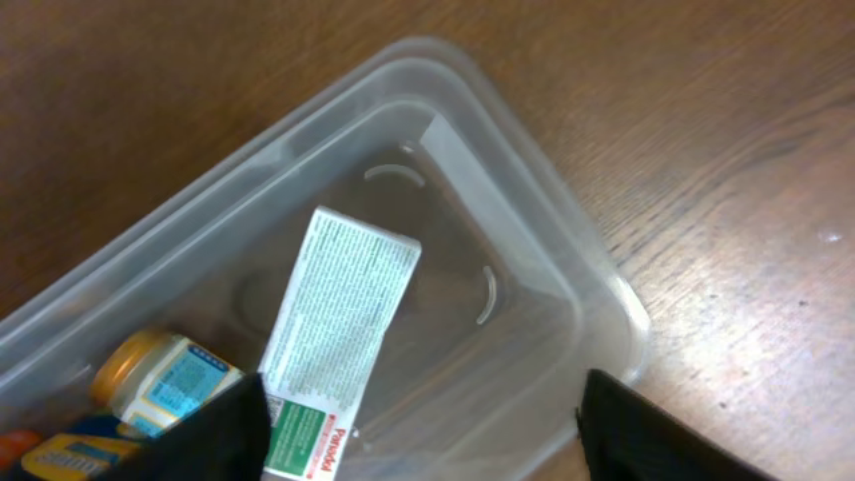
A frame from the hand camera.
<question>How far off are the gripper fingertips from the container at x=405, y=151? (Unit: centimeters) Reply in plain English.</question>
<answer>Close to 15.7 centimeters.</answer>
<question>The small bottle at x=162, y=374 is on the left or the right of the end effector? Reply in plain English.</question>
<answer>Left, I think.</answer>
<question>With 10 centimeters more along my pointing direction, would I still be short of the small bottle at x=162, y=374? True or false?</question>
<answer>false</answer>
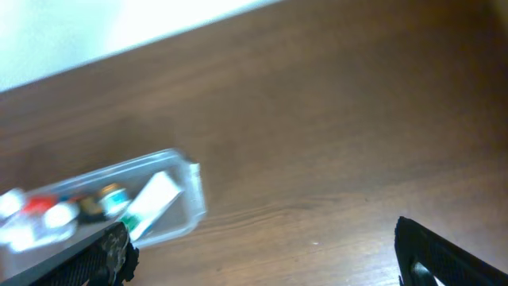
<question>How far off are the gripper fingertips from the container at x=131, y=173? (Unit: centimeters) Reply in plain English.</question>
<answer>Close to 44.2 centimeters.</answer>
